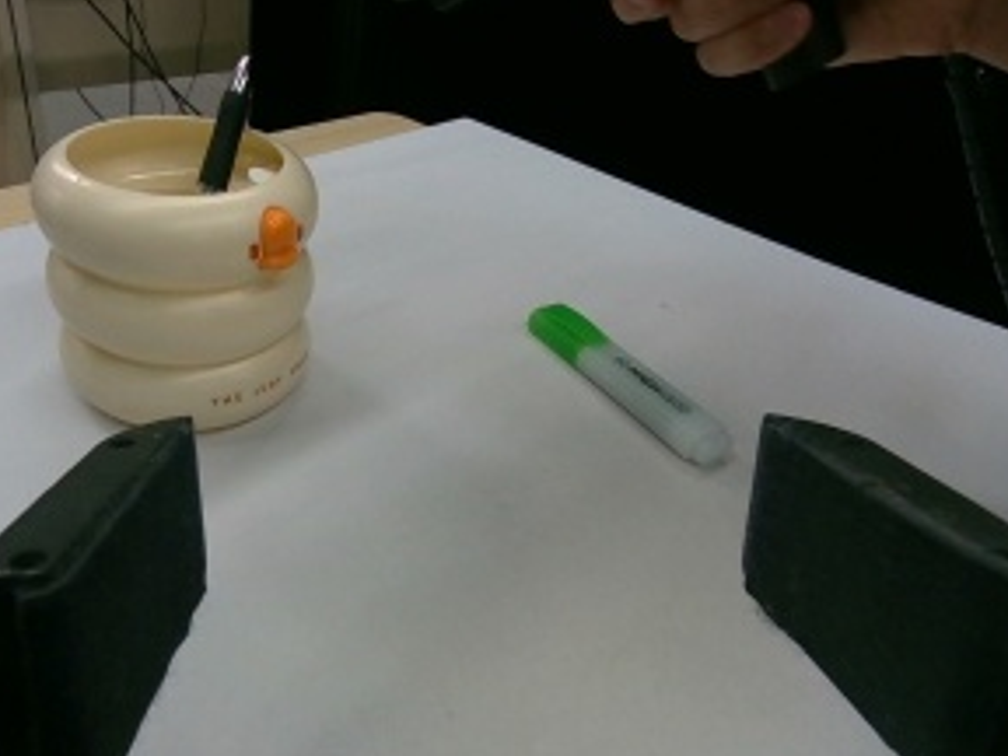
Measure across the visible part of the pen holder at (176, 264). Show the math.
Real size ≈ 9.6 cm
Edges: (47, 273), (309, 273)
Apparent size = 309 − 47 = 262 px
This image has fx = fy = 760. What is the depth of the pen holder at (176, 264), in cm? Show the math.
Depth = focal length × real size ÷ apparent size = 760 × 9.6 ÷ 262 = 27.8 cm
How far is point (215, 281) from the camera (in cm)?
26.2
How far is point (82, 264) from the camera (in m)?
0.26
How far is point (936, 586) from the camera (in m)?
0.07
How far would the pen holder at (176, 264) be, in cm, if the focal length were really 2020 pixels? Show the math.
Depth = focal length × real size ÷ apparent size = 2020 × 9.6 ÷ 262 = 74.0 cm
